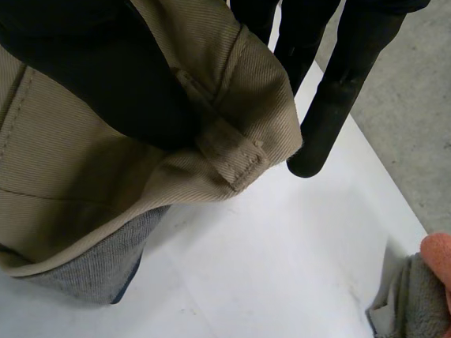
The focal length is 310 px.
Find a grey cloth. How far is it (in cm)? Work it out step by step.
Location: (411, 320)
Endpoints: (369, 313), (446, 305)
Size in the image = sqrt((446 - 369)^2 + (313 - 305)^2) = 77 px
Actual size ≈ 6.8 cm
Depth = focal length * actual size / size in the image = 310 * 6.8 / 77 = 27.4 cm
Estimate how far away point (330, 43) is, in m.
0.58
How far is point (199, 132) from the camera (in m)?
0.10
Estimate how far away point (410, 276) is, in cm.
34.1
